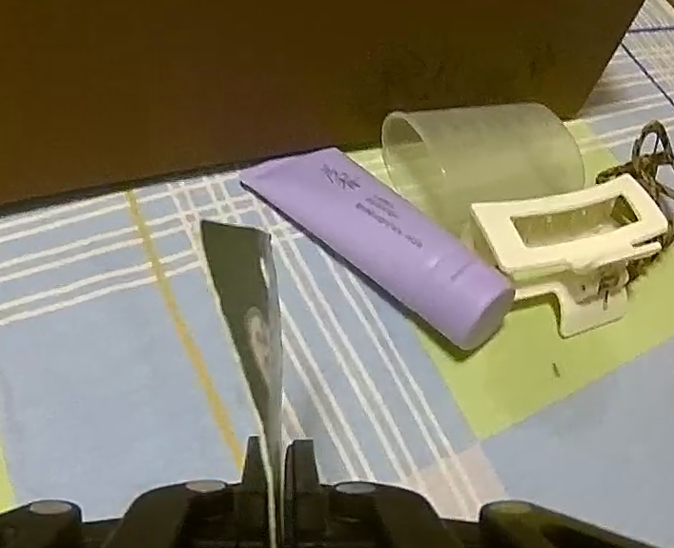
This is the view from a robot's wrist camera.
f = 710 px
Is the purple tube at (383, 245) less than 3.8 inches out from the lens? (yes/no) Answer: No.
closest to cam between pixel (409, 114) and the brown open box at (184, 54)? Answer: brown open box at (184, 54)
Say the depth of pixel (663, 199). Measure in inches. Answer: 12.3
If I'm looking through this camera, how far away is pixel (595, 339), in inches? Answer: 10.3
